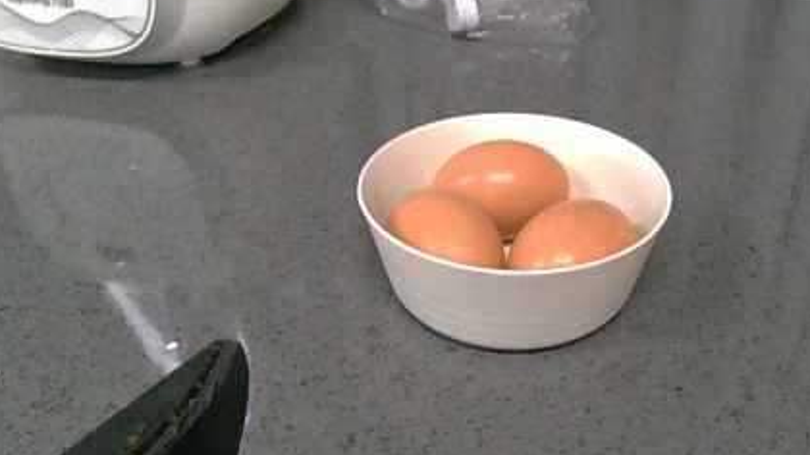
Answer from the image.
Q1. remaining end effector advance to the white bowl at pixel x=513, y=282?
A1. 4.8 inches

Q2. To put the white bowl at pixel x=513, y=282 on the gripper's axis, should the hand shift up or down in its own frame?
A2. down

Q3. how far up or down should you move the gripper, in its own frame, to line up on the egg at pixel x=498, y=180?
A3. down: 3.0 inches

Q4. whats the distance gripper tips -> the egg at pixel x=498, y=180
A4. 8.1 inches

